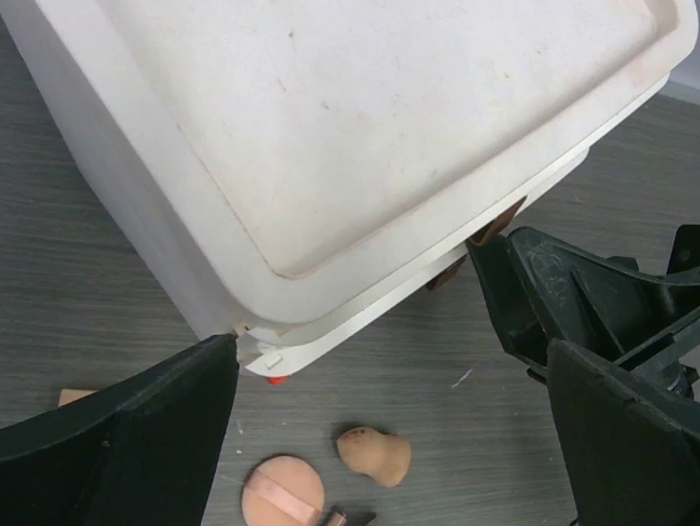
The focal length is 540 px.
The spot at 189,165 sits 16.8 cm from the camera.
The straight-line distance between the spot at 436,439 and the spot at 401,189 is 29.6 cm.
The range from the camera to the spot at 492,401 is 45.9 cm.
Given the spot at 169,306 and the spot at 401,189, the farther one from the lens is the spot at 169,306.
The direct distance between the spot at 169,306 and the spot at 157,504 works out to 31.5 cm.
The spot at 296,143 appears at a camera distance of 19.7 cm.
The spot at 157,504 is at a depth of 10.2 cm.
